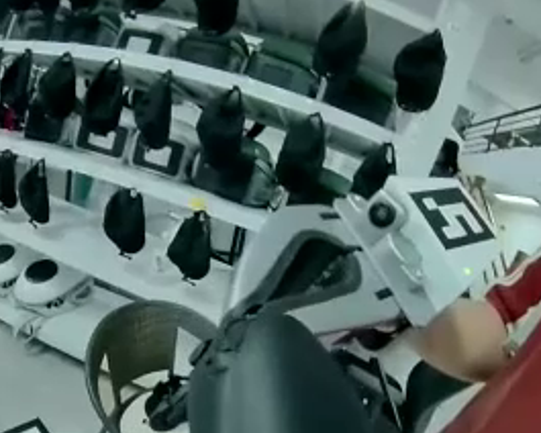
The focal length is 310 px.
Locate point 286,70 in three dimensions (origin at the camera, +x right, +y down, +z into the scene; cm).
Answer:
(5.9, -57.9, 122.0)

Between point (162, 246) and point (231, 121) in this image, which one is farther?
point (162, 246)

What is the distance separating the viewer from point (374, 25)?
1.059 meters

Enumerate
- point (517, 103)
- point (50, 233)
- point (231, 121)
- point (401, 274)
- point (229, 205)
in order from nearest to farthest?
1. point (401, 274)
2. point (231, 121)
3. point (229, 205)
4. point (50, 233)
5. point (517, 103)

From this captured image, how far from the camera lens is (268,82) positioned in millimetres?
1235

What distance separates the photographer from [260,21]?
1.459 meters

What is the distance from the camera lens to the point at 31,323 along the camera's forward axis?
1.276 meters

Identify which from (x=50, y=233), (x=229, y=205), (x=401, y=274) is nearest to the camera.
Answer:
(x=401, y=274)

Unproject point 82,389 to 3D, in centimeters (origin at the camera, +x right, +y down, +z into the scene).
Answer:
(-92.9, 77.4, 120.1)

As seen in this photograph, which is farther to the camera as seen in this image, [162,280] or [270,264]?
[162,280]

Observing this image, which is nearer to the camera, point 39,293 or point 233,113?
point 233,113

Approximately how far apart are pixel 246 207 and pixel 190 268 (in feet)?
1.065

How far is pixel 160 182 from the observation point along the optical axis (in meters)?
1.115

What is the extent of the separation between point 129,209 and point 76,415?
3.103 ft

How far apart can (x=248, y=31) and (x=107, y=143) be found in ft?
2.959

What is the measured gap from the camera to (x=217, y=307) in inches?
47.94

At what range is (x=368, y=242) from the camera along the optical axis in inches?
7.48

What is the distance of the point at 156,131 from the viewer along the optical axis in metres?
1.036

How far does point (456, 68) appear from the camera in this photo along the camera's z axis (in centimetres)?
135.2

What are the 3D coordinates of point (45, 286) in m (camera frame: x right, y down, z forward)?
(-1.159, 0.300, 1.376)

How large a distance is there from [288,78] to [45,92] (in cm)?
92.2

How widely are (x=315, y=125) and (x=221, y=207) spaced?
1.362 feet

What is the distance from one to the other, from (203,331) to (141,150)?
32.70 inches
